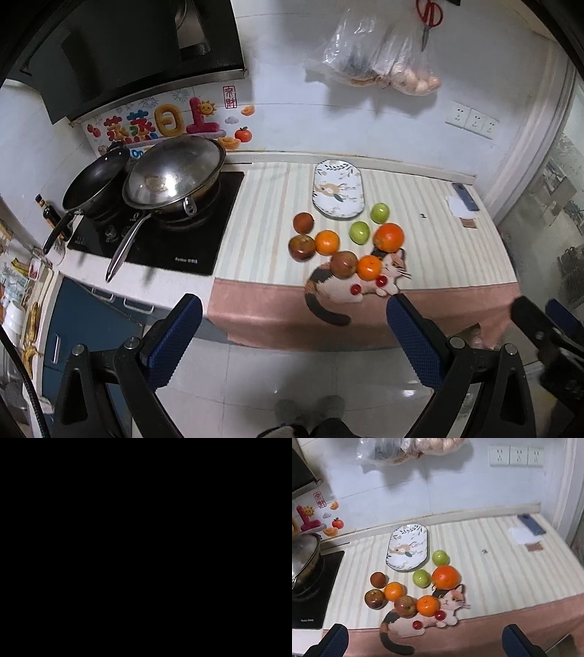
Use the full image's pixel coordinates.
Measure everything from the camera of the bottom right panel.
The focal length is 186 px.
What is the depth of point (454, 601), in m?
0.559
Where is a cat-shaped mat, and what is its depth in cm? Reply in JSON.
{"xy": [423, 623], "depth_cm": 53.0}
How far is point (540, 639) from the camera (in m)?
0.482
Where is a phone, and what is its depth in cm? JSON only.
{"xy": [531, 524], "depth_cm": 72.8}
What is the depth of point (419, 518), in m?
0.817
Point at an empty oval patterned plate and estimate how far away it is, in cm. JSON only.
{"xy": [407, 547], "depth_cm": 75.6}
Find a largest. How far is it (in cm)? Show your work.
Pixel: (446, 577)
Edge pixels: (431, 577), (461, 577)
Apparent size = 461 - 431 = 30 px
Actual size ≈ 9.4 cm
Distance from the camera = focal length × actual size / apparent size = 186 × 9.4 / 30 = 58.3 cm
